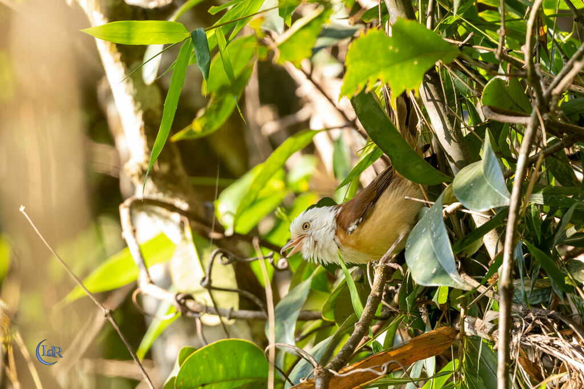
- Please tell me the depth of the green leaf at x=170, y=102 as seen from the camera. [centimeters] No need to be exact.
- It's 46 centimeters away.
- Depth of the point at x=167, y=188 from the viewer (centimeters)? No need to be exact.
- Approximately 75 centimeters.
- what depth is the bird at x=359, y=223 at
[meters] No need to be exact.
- The bird at x=359, y=223 sits about 0.54 meters away.
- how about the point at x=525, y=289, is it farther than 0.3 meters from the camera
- yep
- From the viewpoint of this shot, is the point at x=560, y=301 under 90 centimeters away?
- yep
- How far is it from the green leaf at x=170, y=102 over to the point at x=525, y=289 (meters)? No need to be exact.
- I get 0.27 meters.
